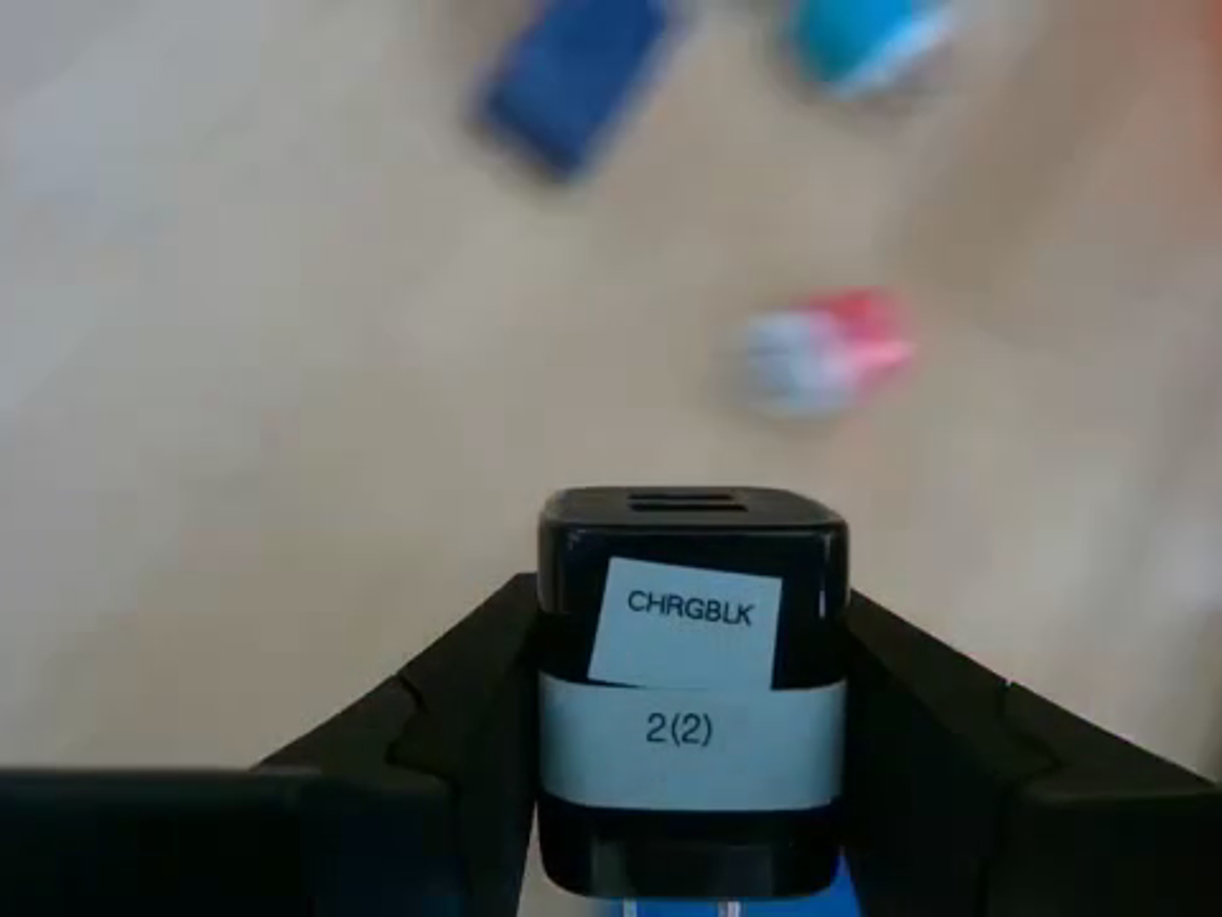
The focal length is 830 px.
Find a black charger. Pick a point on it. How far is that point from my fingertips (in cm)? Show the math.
Where the fingertips would meet: at (669, 611), depth ≈ 11.0 cm
Black charger: at (691, 638), depth ≈ 7.9 cm
Ahead = object depth − fingertip depth = 7.9 − 11.0 = -3.1 cm
Right of the fingertips ≈ -0.1 cm
Down from the fingertips ≈ -0.3 cm
Straight-line distance = √(ahead² + right² + down²) = √((-3.1)² + (-0.1)² + (-0.3)²) = 3.1 cm
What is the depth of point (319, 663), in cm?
20.4
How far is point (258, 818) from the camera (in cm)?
3.5
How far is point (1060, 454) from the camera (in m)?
0.31
